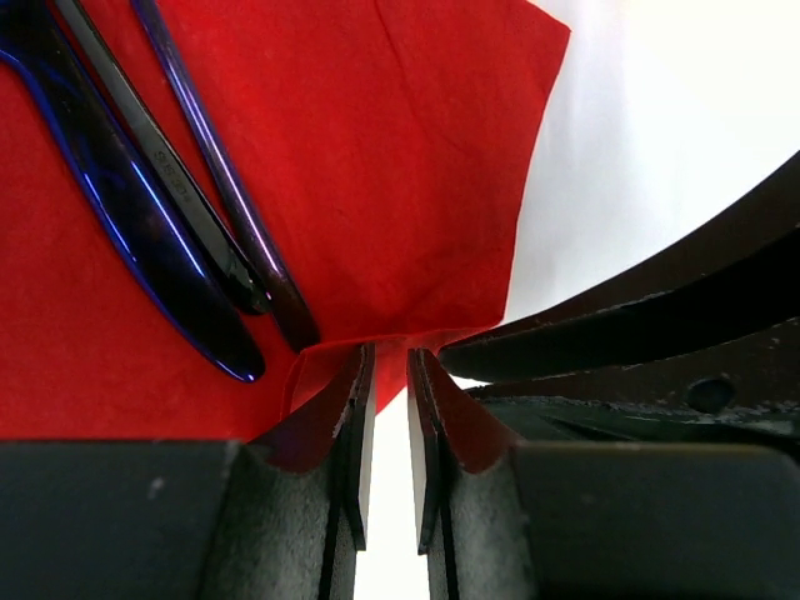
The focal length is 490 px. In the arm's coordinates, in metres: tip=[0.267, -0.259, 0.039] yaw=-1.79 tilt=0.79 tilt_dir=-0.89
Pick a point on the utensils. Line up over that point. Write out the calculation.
Utensils: pixel (138, 238)
Where the gripper would land: (353, 338)
Error right in the image ≈ -0.062 m
Error up in the image ≈ 0.041 m
Image right, in the arm's axes = (cos(yaw), sin(yaw)) = (cos(-1.79), sin(-1.79)) = (-0.217, -0.976)
Image up, in the arm's axes = (-sin(yaw), cos(yaw)) = (0.976, -0.217)
Move = error right × image right + error up × image up = -0.062 × (-0.217, -0.976) + 0.041 × (0.976, -0.217) = (0.053, 0.052) m
New position = tip + move = (0.267, -0.259) + (0.053, 0.052) = (0.320, -0.207) m
Distance to move = √(0.053² + 0.052²) = 0.074 m
Lined up already (within 0.02 m)? 0.074 ≥ 0.02, so no
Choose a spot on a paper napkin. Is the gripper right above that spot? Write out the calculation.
Paper napkin: pixel (400, 161)
Where the gripper would land: (353, 338)
Error right in the image ≈ 0.018 m
Error up in the image ≈ 0.059 m
Image right, in the arm's axes = (cos(yaw), sin(yaw)) = (cos(-1.79), sin(-1.79)) = (-0.217, -0.976)
Image up, in the arm's axes = (-sin(yaw), cos(yaw)) = (0.976, -0.217)
Move = error right × image right + error up × image up = 0.018 × (-0.217, -0.976) + 0.059 × (0.976, -0.217) = (0.054, -0.030) m
New position = tip + move = (0.267, -0.259) + (0.054, -0.030) = (0.321, -0.289) m
Distance to move = √(0.054² + (-0.030)²) = 0.062 m
Lined up (within 0.02 m)? 0.062 ≥ 0.02, so no
